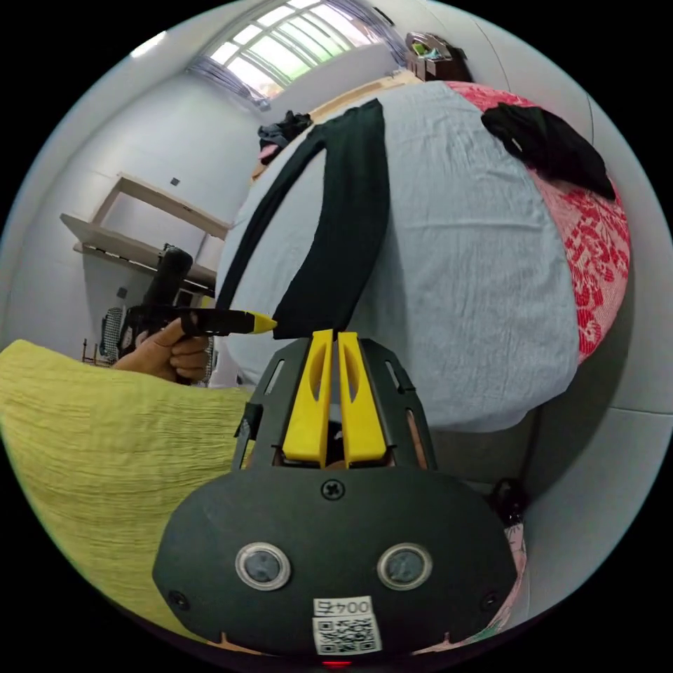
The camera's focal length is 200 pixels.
- Find the depth of the spot at pixel [406, 322].
(A) 472 mm
(B) 79 mm
(C) 260 mm
(D) 143 mm
- C
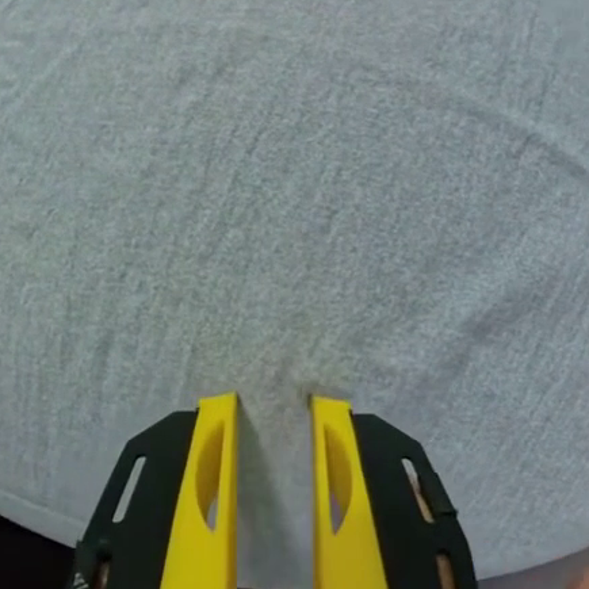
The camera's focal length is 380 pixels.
- Find the depth of the spot at pixel [252, 419].
(A) 88 mm
(B) 40 mm
(C) 193 mm
(D) 423 mm
- C
